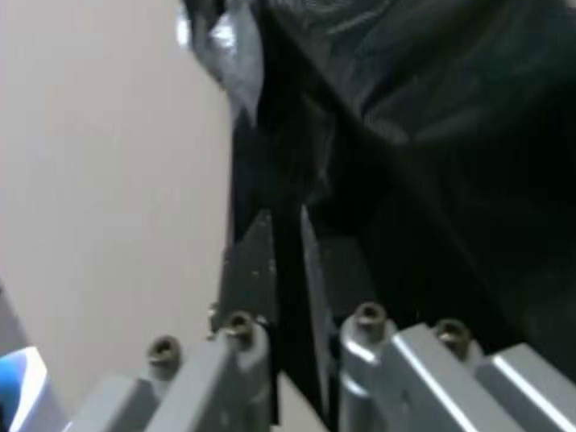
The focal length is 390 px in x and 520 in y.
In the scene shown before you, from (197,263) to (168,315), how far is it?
0.071 metres

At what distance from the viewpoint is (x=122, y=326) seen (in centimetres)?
44.7

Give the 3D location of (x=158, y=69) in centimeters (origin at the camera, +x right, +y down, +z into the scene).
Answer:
(-11.2, -9.4, 32.7)

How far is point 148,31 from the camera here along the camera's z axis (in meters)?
0.324

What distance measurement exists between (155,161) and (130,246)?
0.301ft

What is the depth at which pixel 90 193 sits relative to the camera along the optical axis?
42.6 cm

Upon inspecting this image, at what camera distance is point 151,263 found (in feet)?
1.280

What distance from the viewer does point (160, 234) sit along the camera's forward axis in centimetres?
37.3

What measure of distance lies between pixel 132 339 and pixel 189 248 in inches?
5.96

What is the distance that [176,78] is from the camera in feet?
1.041

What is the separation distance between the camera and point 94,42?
368 mm

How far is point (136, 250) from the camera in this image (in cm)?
39.9

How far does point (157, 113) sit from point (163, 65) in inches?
1.31

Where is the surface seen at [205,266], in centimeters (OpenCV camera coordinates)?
(-7.4, 3.4, 34.9)

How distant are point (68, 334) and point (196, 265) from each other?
29.8 cm

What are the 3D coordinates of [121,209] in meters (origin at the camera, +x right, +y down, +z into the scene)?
(-0.175, -0.004, 0.399)

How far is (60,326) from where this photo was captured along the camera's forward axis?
53.7 cm
